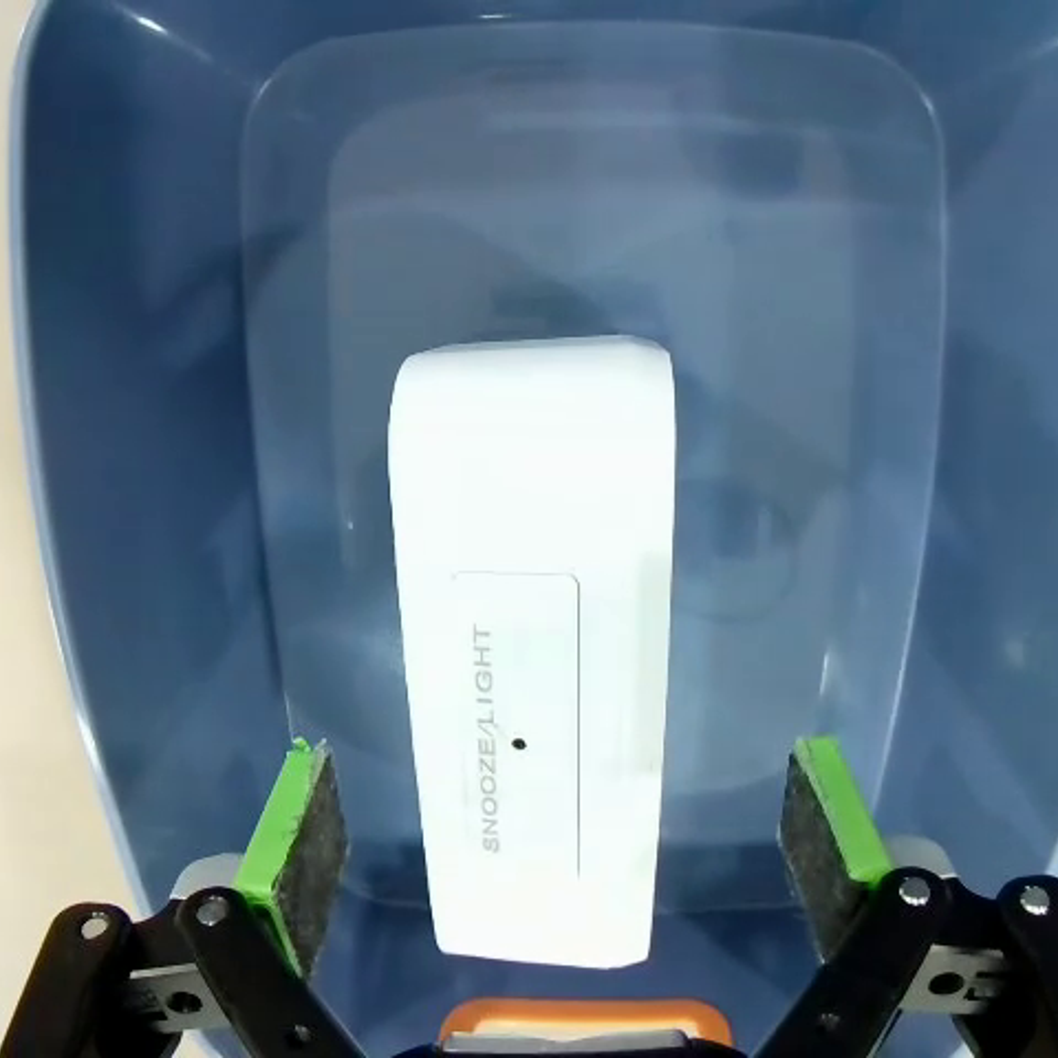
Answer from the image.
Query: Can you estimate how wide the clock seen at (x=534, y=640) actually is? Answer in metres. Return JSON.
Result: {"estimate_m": 0.045}
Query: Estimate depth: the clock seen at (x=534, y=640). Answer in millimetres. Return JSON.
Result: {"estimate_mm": 133}
